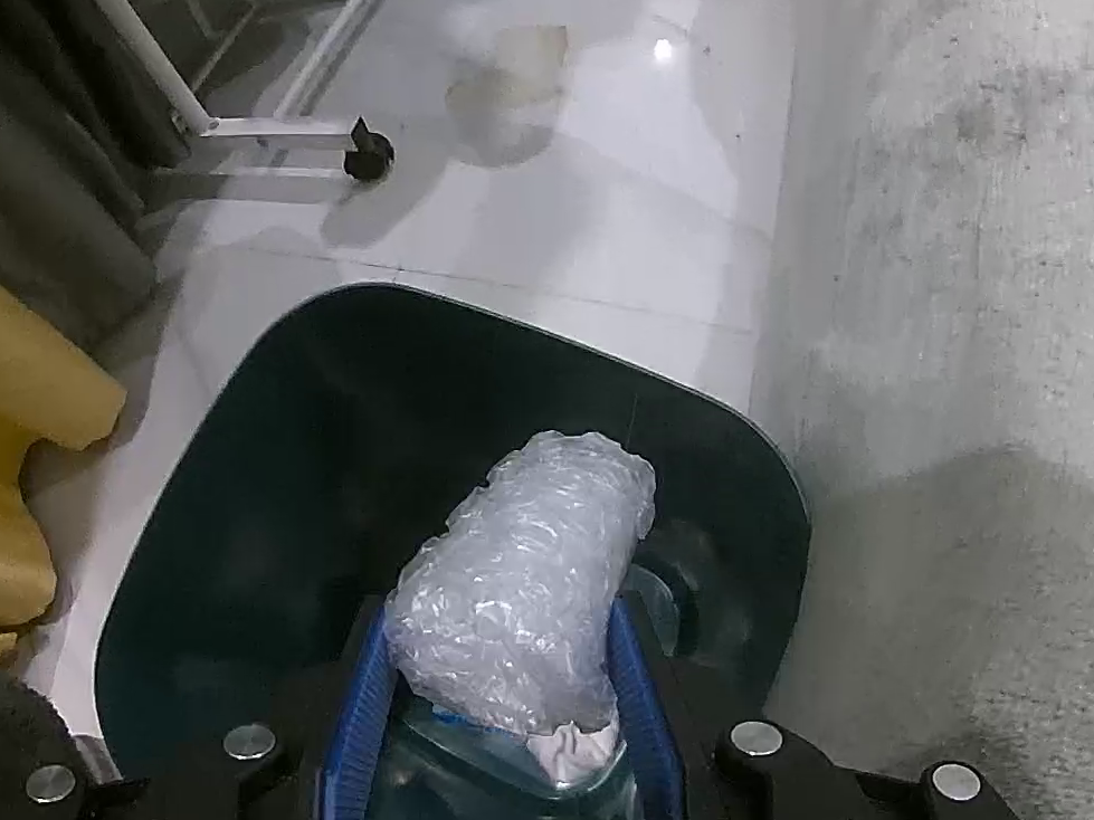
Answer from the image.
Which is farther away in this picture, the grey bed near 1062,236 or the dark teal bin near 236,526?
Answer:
The dark teal bin.
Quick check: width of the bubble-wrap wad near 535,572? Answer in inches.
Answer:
1.4 inches, roughly.
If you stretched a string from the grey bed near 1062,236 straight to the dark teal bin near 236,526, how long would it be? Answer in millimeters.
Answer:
Close to 303 millimeters.
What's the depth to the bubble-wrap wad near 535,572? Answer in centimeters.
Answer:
Around 11.4 centimeters.
